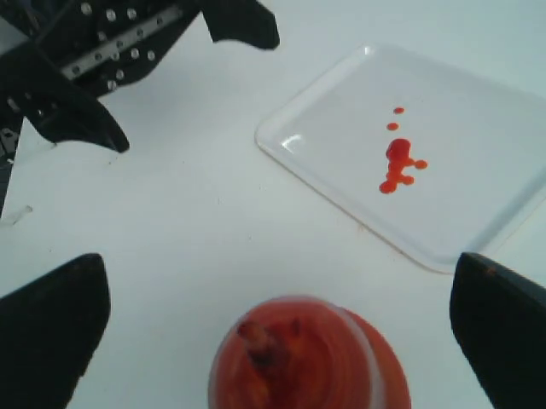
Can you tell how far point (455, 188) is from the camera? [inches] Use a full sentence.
Point (455, 188) has a depth from the camera of 13.8 inches.
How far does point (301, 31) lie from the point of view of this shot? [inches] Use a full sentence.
From the viewpoint of this photo, point (301, 31) is 22.1 inches away.
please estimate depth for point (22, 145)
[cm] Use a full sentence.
Looking through the camera, point (22, 145) is about 58.3 centimetres away.
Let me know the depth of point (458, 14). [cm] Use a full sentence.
Point (458, 14) appears at a camera distance of 49.1 centimetres.
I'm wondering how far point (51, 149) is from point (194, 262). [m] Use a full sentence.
The actual distance between point (194, 262) and point (51, 149) is close to 0.307 metres.
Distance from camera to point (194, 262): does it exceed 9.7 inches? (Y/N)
Y
